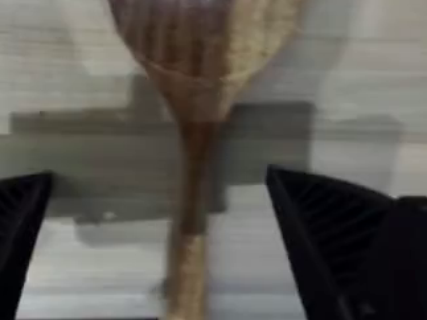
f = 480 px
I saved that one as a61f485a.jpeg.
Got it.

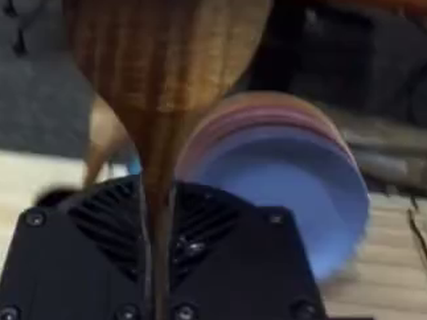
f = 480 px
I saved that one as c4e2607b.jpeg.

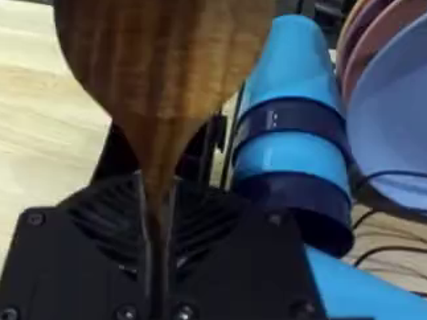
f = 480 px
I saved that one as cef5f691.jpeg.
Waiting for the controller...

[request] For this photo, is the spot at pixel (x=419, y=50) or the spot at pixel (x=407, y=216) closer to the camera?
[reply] spot at pixel (x=419, y=50)
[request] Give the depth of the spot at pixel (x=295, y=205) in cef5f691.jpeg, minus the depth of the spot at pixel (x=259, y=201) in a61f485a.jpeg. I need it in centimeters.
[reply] 4
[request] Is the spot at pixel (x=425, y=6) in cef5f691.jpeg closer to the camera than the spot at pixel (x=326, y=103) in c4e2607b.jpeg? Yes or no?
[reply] Yes.
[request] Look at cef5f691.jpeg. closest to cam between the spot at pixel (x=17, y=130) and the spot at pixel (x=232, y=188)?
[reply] spot at pixel (x=232, y=188)
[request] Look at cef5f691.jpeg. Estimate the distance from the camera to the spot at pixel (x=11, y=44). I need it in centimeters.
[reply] 46
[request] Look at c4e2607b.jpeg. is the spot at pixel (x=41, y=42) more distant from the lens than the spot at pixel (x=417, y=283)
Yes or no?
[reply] Yes.
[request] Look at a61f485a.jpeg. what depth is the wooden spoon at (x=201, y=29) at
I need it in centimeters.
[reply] 17
